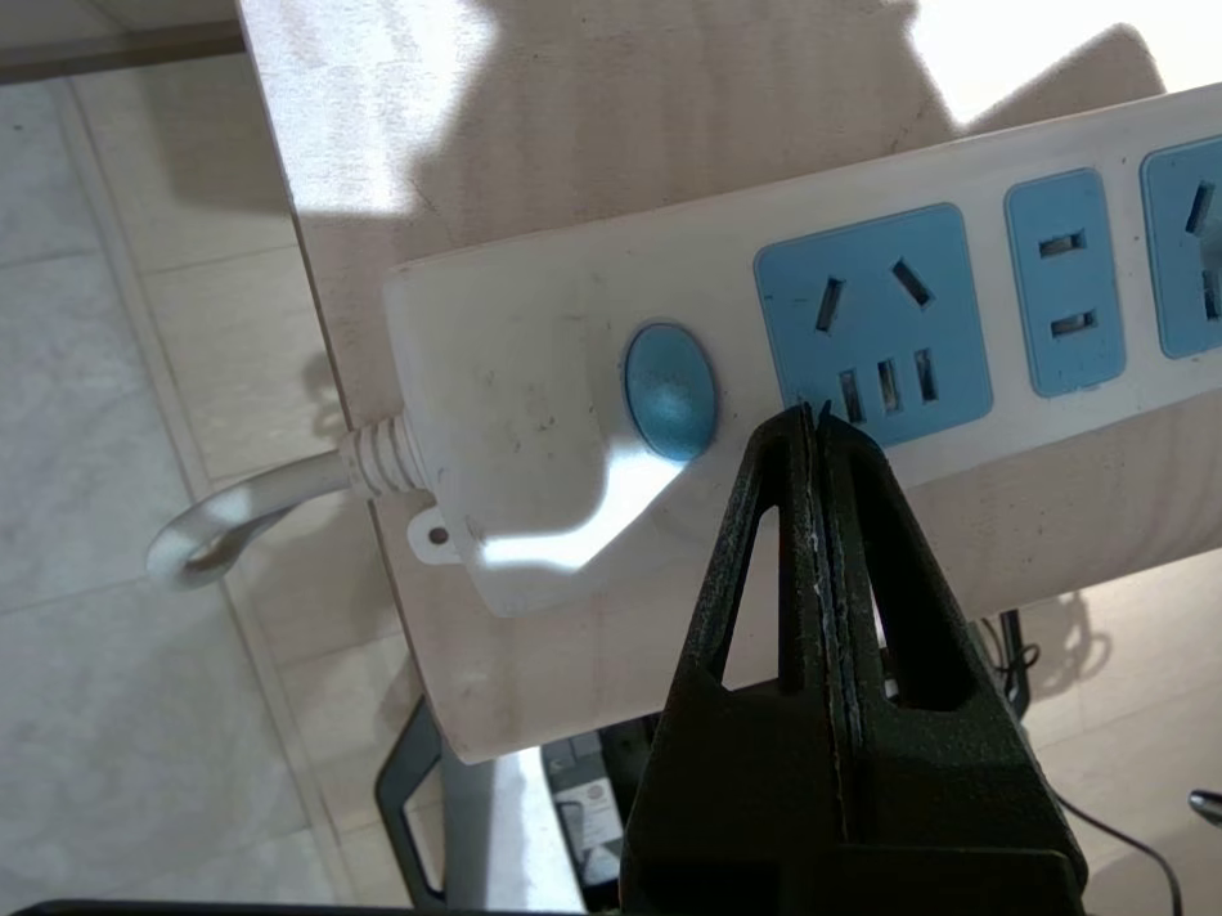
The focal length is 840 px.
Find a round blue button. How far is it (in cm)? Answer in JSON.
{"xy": [670, 391], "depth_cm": 11.9}
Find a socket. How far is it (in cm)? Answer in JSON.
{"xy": [1214, 263], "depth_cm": 13.6}
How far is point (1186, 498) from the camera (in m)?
0.178
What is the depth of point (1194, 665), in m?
1.179
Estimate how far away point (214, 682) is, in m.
0.852
